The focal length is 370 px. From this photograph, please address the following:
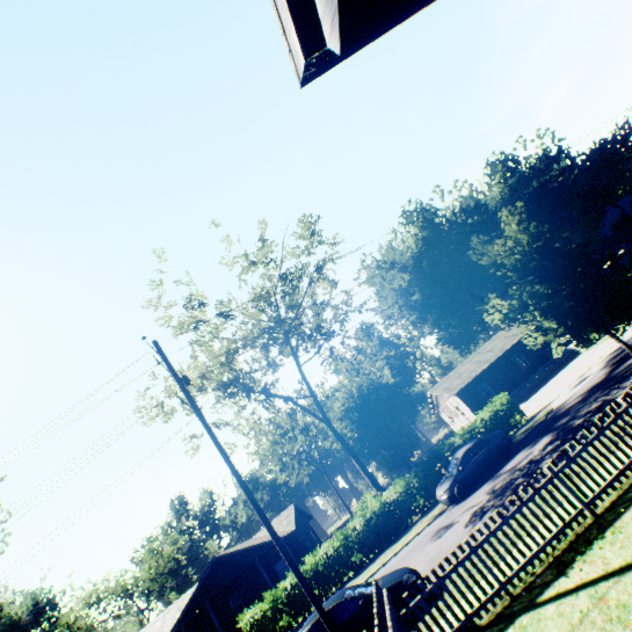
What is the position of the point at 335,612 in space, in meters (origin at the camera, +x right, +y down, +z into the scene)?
(0.57, 8.51, 10.21)

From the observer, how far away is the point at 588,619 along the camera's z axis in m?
5.40

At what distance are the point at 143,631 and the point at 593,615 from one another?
153 ft

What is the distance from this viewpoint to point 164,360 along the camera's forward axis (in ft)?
44.2

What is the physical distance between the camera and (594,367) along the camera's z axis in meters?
22.5

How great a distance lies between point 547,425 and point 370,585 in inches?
511

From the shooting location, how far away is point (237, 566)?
29.5 metres

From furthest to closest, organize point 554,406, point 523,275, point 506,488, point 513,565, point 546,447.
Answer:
point 554,406
point 546,447
point 506,488
point 523,275
point 513,565

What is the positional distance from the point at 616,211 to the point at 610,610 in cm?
6783

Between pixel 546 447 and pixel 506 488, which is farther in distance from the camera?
pixel 546 447

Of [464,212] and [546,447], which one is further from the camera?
[464,212]

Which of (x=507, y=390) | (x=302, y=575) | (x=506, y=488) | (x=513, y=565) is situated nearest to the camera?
(x=513, y=565)

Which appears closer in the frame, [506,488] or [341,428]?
[506,488]

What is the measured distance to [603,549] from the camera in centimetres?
662

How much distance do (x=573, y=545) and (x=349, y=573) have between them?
18.6m

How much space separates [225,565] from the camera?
2964cm

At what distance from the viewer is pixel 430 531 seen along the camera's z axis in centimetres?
1714

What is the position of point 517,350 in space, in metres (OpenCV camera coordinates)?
(21.20, 3.80, 38.78)

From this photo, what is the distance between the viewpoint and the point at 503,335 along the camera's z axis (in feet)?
139

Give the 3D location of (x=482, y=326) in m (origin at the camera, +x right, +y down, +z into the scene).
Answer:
(34.48, 2.45, 76.42)

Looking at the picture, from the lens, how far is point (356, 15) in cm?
107

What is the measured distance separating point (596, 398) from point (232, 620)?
34795 mm

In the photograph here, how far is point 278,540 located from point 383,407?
55.9 meters
